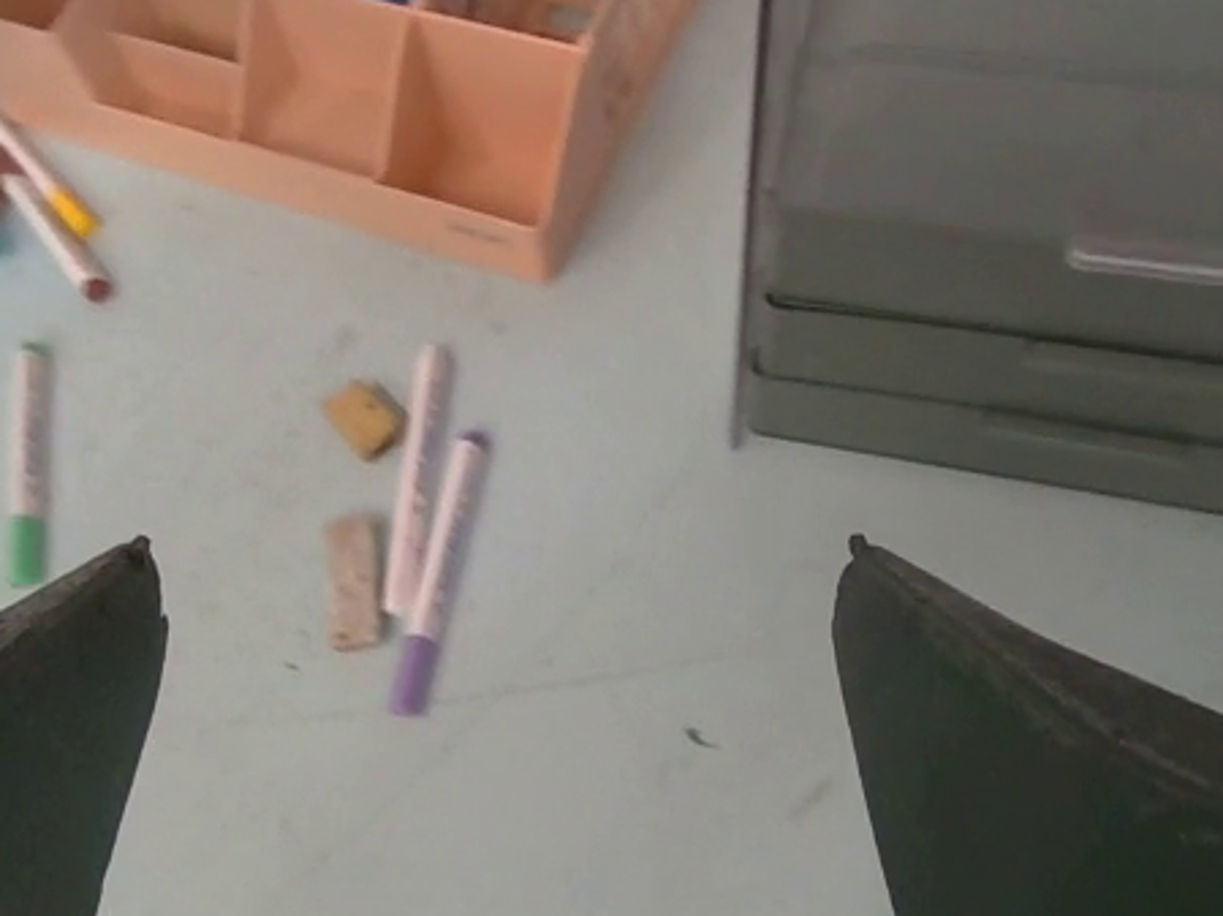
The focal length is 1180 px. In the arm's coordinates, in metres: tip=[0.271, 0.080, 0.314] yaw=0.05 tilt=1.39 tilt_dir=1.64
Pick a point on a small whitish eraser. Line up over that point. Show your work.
Small whitish eraser: pixel (351, 534)
Spot straight below the gripper: (618, 883)
Offset right in the picture ≈ -0.102 m
Offset up in the picture ≈ 0.137 m
Picture right, in the arm's axes = (cos(yaw), sin(yaw)) = (cos(0.05), sin(0.05)) = (0.999, 0.050)
Picture up, in the arm's axes = (-sin(yaw), cos(yaw)) = (-0.050, 0.999)
Move = offset right × picture right + offset up × picture up = -0.102 × (0.999, 0.050) + 0.137 × (-0.050, 0.999) = (-0.109, 0.132) m
Goal = tip + move = (0.271, 0.080) + (-0.109, 0.132) = (0.162, 0.212) m
Length of the move = √((-0.109)² + 0.132²) = 0.171 m
Lined up already (within 0.02 m)? 0.171 ≥ 0.02, so no
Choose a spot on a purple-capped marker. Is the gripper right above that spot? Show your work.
Purple-capped marker: pixel (463, 471)
Spot straight below the gripper: (618, 883)
Offset right in the picture ≈ -0.056 m
Offset up in the picture ≈ 0.162 m
Picture right, in the arm's axes = (cos(yaw), sin(yaw)) = (cos(0.05), sin(0.05)) = (0.999, 0.050)
Picture up, in the arm's axes = (-sin(yaw), cos(yaw)) = (-0.050, 0.999)
Move = offset right × picture right + offset up × picture up = -0.056 × (0.999, 0.050) + 0.162 × (-0.050, 0.999) = (-0.064, 0.159) m
Goal = tip + move = (0.271, 0.080) + (-0.064, 0.159) = (0.207, 0.239) m
Length of the move = √((-0.064)² + 0.159²) = 0.171 m
Lined up (within 0.02 m)? 0.171 ≥ 0.02, so no
